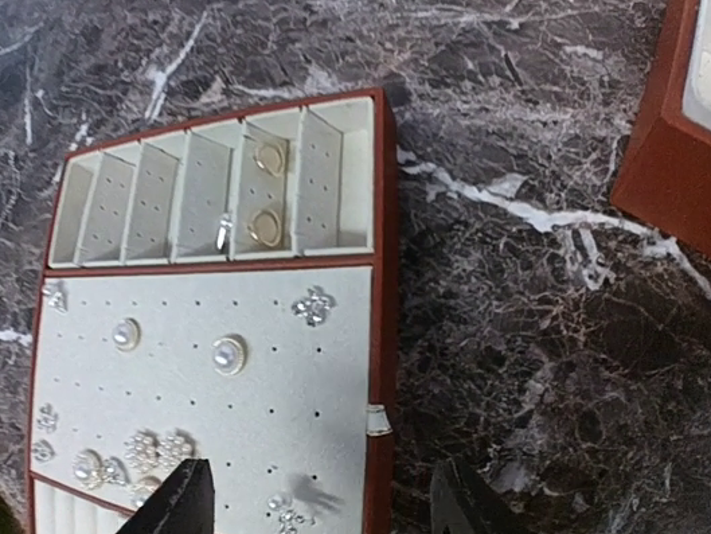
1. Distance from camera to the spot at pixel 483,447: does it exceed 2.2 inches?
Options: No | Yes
Yes
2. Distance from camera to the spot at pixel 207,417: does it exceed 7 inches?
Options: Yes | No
No
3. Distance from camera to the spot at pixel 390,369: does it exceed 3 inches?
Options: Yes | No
Yes
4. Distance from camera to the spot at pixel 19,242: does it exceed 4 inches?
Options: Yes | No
Yes
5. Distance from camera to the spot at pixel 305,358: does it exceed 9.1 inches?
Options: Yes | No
No
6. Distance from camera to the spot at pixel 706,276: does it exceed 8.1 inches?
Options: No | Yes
No
